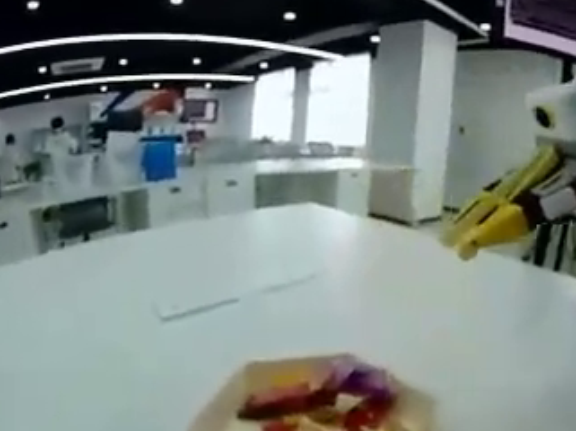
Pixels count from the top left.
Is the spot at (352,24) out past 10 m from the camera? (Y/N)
N.
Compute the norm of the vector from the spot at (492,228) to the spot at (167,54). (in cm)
Approximately 673.9 cm.
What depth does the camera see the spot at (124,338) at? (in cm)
Approximately 47.9 cm.
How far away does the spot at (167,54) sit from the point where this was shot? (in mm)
Approximately 5943 mm.
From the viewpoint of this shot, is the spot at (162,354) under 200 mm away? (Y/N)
N.
